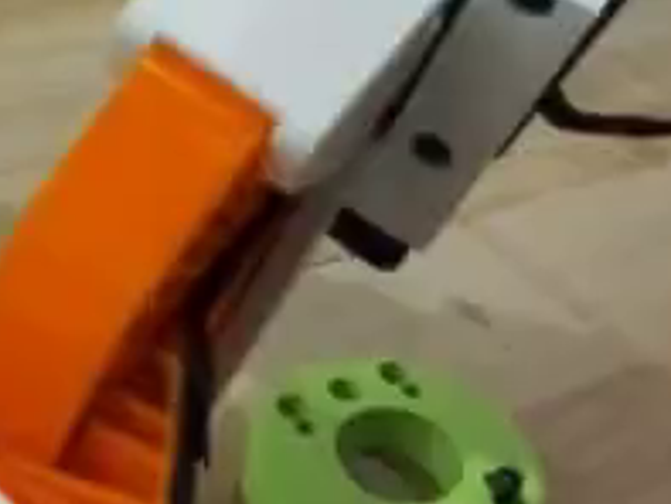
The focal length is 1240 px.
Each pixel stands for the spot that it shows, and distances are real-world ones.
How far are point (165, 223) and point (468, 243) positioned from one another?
1.154ft

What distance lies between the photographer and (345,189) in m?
0.23

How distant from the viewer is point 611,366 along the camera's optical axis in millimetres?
457

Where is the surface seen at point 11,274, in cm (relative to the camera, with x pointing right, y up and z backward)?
(-4.1, -0.3, -15.3)

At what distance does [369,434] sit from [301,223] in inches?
7.10

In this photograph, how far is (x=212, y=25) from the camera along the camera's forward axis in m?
0.17

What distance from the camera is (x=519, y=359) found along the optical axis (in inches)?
17.71

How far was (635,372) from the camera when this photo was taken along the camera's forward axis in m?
0.46

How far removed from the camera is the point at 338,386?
396mm

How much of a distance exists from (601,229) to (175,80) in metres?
0.38

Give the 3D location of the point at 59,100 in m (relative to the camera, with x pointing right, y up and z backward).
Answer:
(-0.118, 0.065, -0.522)

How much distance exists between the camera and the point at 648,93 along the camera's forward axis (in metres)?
0.63

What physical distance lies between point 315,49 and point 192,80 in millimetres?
19

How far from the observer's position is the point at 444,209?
0.769ft

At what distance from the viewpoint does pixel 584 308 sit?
18.94 inches

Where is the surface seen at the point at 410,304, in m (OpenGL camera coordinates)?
(0.027, -0.020, -0.461)
